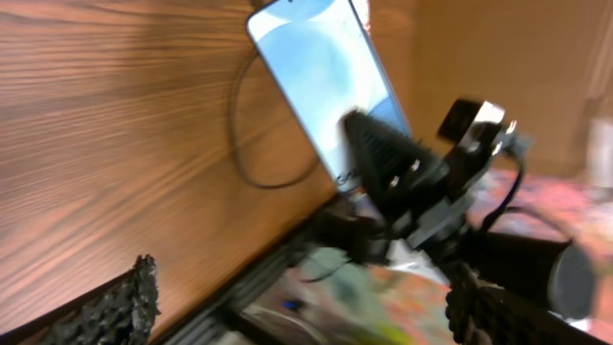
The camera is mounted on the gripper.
Q: Compare the depth of the spot at [587, 156] and the spot at [497, 284]. Which is farther?
A: the spot at [587, 156]
Q: Please verify whether the lens is less than 8 in from the spot at [71, 56].
A: no
Q: The spot at [503, 261] closer than 5 in to the lens?
A: no
Q: How far does the camera sit from the spot at [77, 23]?
A: 10.4 in
Q: What's the distance from my viewpoint to the spot at [399, 173]?
A: 10.1 in
Q: How far is the spot at [509, 256] from me, looking through this camera?
A: 9.5 in
